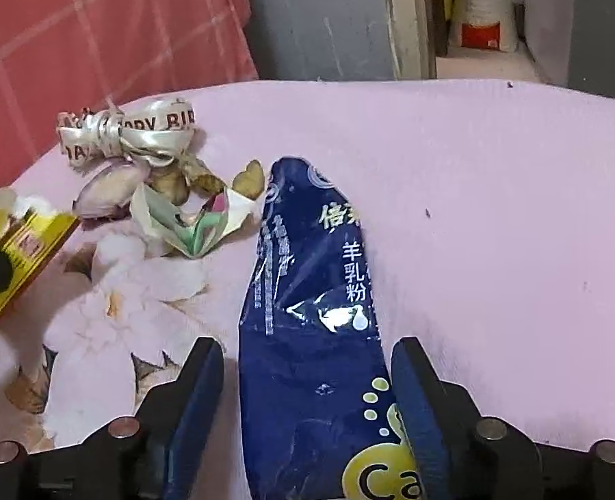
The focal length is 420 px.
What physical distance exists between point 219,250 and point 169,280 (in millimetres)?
25

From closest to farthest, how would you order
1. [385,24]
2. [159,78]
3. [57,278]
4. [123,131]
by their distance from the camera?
[57,278] → [123,131] → [159,78] → [385,24]

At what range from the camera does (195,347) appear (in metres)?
0.113

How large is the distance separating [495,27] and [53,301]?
1.561m

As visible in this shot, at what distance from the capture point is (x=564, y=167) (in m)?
0.156

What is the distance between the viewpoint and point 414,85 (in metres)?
0.242

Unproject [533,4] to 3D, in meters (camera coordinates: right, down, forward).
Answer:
(0.715, -0.762, 1.011)

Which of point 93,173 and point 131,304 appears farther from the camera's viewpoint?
point 93,173

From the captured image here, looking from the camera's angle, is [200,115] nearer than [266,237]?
No

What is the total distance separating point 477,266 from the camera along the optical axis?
0.441 ft

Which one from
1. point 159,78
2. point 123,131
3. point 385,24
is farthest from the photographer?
point 385,24

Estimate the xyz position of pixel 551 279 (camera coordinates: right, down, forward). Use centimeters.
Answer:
(8.1, 1.0, 12.3)

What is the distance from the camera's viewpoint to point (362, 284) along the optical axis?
0.444ft

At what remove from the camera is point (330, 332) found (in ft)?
0.410

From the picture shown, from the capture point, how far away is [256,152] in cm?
22.1

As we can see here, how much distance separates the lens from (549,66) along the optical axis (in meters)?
0.979

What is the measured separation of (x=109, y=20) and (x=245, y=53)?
0.849ft

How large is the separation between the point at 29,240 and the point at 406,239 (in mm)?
146

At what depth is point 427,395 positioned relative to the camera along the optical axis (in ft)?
0.299

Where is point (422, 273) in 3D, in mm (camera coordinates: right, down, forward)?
(39, 8, 138)

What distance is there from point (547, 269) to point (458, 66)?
4.490 feet

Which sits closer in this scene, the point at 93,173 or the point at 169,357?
the point at 169,357

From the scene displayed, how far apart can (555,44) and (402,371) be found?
3.843ft
